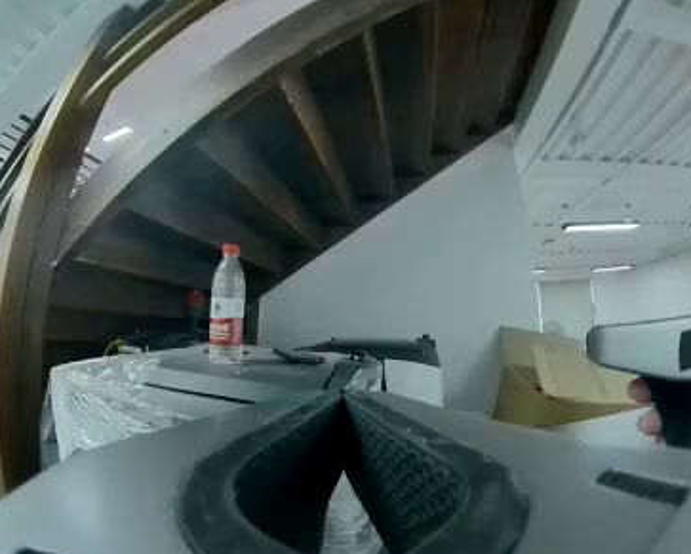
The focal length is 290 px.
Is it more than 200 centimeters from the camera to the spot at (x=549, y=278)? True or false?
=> true
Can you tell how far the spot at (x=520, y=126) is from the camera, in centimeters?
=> about 150.4 centimeters
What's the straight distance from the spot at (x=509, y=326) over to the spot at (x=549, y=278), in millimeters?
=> about 4043 millimeters
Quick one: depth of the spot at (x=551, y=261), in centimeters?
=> about 421.6 centimeters
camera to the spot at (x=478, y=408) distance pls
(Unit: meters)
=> about 1.537 meters
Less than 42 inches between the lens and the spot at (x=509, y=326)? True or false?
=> false
